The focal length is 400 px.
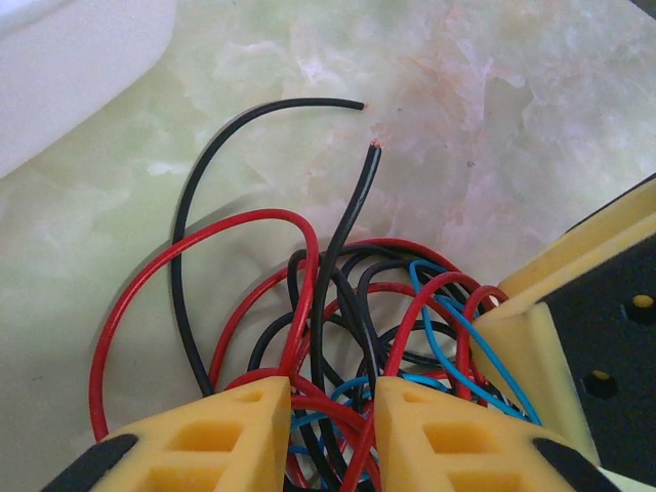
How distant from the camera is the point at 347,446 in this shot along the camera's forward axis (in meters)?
0.127

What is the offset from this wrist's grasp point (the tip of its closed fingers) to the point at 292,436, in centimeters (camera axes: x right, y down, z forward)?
(-1.2, 2.9, 2.8)

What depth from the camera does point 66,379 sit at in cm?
11.2

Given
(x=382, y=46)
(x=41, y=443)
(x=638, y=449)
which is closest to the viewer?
(x=638, y=449)

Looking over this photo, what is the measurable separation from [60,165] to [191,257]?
0.051 meters

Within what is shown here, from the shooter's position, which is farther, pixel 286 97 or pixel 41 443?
pixel 286 97

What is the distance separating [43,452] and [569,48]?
1.053 ft

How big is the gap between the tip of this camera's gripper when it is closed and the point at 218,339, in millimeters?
49

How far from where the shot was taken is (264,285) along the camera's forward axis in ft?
0.450

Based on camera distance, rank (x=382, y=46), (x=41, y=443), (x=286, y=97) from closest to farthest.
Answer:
(x=41, y=443) < (x=286, y=97) < (x=382, y=46)

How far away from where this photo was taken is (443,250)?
169 millimetres

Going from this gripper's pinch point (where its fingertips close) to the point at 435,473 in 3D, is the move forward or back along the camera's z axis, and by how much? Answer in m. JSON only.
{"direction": "back", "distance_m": 0.039}

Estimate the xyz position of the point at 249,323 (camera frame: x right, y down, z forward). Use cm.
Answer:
(-2.6, 2.6, 13.4)

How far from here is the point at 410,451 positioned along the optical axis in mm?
61

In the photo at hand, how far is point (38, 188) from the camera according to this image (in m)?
0.125

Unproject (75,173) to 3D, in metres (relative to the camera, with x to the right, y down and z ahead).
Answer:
(-0.082, -0.023, 0.130)

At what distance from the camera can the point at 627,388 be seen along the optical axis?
7.6cm

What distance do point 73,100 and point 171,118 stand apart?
37mm

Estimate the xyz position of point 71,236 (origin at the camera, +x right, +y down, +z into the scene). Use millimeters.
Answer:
(-80, -3, 124)

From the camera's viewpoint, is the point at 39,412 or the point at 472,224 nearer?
the point at 39,412

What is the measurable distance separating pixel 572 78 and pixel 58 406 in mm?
294

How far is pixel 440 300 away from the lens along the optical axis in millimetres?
126

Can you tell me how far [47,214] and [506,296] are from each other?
5.96 inches

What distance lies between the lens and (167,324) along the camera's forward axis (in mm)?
125

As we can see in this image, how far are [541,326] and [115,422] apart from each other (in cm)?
11.4

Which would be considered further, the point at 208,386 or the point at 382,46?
the point at 382,46

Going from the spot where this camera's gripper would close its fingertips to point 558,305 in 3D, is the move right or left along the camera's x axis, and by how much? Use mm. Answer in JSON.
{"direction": "right", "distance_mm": 45}
